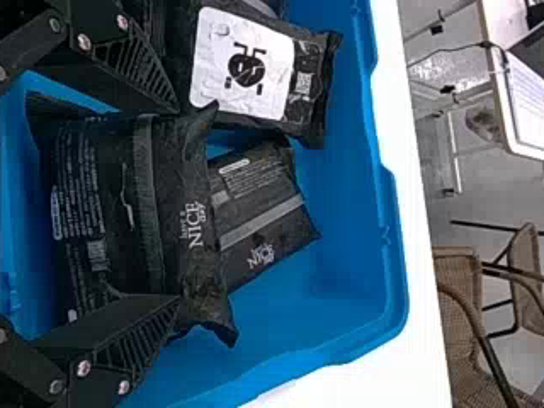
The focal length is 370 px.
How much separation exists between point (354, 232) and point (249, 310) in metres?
0.097

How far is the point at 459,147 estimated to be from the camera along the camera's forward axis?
7.375 ft

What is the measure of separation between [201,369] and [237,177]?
11.4cm

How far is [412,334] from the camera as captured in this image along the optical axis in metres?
0.396

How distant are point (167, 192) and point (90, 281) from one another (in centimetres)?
6.3

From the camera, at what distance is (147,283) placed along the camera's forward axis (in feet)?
0.622

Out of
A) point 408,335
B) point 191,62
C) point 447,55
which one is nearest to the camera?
point 191,62

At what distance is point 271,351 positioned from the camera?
0.663ft

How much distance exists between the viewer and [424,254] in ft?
1.405

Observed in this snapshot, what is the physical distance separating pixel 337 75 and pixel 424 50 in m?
2.283

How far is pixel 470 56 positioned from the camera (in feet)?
8.739

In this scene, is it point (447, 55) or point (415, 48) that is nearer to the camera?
point (415, 48)

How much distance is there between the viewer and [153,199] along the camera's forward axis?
185 mm

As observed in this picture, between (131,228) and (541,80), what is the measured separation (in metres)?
1.355

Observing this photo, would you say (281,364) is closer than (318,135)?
Yes

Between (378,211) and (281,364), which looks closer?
(281,364)

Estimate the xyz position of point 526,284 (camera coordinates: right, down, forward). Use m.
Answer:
(0.849, 0.271, 1.151)

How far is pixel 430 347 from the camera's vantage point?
1.353 feet

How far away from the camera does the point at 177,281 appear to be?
18.2 centimetres

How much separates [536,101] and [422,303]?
0.948 meters

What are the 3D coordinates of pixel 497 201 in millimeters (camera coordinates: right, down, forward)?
(1684, -19, 2601)

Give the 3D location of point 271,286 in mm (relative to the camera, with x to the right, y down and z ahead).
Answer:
(0, 65, 293)

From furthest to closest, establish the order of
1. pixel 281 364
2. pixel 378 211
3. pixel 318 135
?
1. pixel 318 135
2. pixel 378 211
3. pixel 281 364
